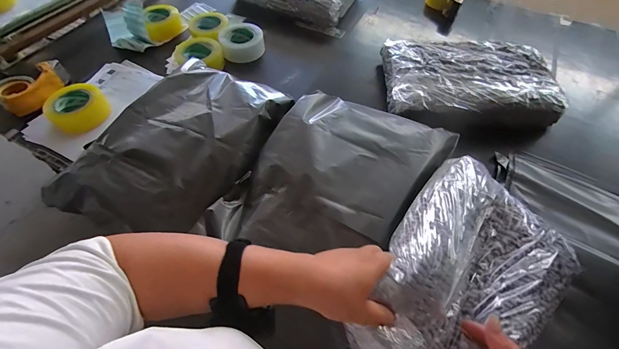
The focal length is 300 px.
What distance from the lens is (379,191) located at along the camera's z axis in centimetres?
53.0

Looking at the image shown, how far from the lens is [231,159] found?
573mm

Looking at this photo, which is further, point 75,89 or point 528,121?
point 75,89

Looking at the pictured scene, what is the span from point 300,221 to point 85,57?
1.10 metres

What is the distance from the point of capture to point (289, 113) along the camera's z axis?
60.4 centimetres

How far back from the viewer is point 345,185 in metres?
0.53

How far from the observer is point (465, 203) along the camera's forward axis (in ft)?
1.51

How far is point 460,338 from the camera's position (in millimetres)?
374

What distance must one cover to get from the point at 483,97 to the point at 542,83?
154 millimetres

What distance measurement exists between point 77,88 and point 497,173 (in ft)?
3.35

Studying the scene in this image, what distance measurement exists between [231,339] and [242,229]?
0.25m

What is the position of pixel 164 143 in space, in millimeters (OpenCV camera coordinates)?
(-267, -57, 557)

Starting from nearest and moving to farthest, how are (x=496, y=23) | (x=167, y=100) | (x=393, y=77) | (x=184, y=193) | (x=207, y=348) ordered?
(x=207, y=348) < (x=184, y=193) < (x=167, y=100) < (x=393, y=77) < (x=496, y=23)

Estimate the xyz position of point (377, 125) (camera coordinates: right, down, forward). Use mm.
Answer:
(137, -99, 607)

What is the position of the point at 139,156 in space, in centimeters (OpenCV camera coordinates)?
(-31.4, -3.3, 55.7)

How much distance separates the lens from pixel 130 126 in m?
0.61

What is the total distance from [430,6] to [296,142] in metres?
0.84

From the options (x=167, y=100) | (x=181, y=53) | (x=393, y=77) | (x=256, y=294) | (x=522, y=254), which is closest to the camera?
(x=256, y=294)

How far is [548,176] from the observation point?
0.66m

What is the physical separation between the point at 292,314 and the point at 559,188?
2.031ft

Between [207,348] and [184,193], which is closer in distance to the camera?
[207,348]

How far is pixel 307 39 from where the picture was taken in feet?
3.09
